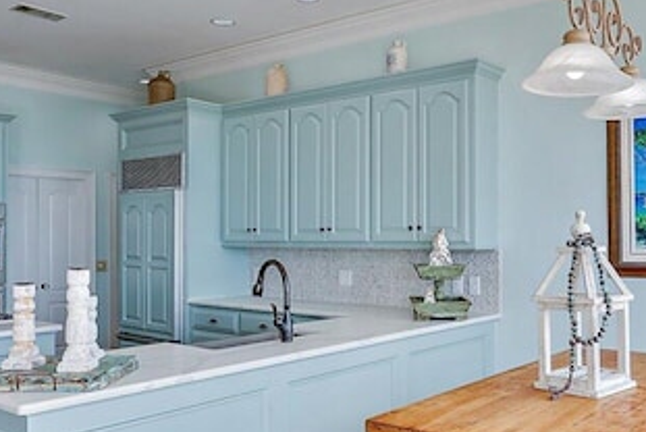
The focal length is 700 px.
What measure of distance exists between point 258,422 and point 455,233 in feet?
5.92

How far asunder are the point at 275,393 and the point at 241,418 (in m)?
0.17

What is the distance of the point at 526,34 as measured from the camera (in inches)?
156

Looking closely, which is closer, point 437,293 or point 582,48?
point 582,48

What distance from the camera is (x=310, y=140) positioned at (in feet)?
15.6

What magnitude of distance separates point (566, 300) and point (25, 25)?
4.41 meters

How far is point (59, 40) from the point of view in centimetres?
544

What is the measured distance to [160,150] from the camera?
545cm

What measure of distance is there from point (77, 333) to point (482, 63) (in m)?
2.63

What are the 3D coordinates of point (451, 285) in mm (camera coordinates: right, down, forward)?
(801, 430, 4246)

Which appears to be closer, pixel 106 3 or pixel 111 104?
pixel 106 3

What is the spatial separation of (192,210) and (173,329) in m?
0.86

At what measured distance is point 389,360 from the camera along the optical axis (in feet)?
10.5

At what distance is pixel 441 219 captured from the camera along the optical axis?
158 inches

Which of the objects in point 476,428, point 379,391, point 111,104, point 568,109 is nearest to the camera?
point 476,428

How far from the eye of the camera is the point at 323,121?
15.4 ft

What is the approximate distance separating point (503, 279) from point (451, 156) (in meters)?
0.78

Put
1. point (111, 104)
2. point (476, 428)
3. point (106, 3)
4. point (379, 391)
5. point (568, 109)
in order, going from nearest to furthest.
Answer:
point (476, 428)
point (379, 391)
point (568, 109)
point (106, 3)
point (111, 104)

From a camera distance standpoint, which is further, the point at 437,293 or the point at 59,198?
the point at 59,198

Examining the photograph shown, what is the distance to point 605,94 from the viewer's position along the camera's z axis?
210cm

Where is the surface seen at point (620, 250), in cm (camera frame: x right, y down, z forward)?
(154, 18, 348)

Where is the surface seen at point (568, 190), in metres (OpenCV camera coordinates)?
(1.35, -0.14, 3.72)

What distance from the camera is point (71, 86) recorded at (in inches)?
260
